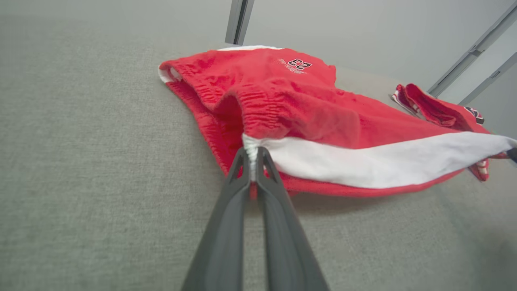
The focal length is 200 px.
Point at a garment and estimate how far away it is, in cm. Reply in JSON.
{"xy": [352, 148], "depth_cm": 16.3}
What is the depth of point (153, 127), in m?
0.181
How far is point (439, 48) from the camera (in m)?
0.846
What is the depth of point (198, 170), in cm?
16.5
